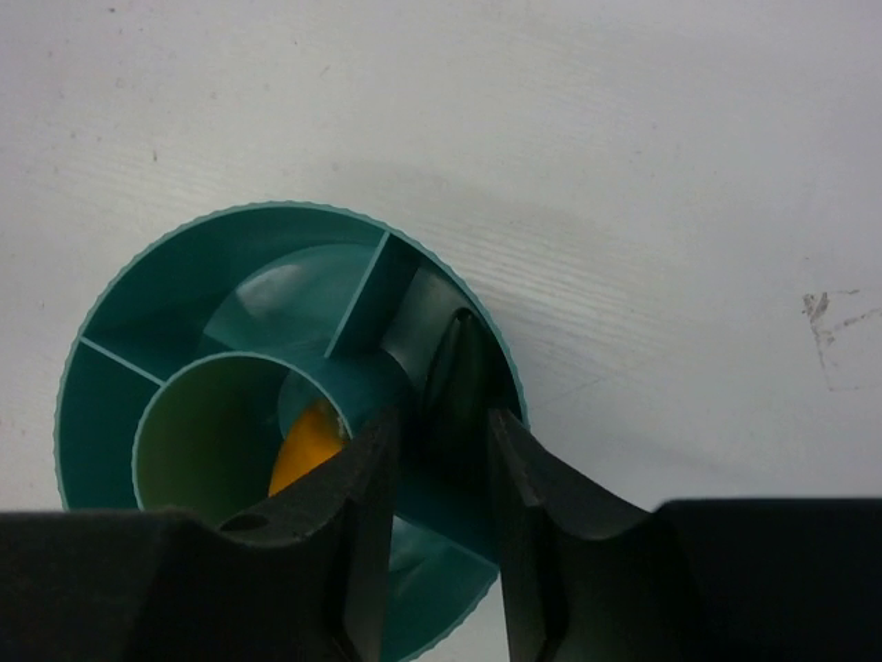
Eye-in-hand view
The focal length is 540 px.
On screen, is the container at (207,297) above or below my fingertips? Above.
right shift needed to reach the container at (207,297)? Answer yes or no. No.
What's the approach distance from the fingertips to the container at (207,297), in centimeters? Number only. 7.7
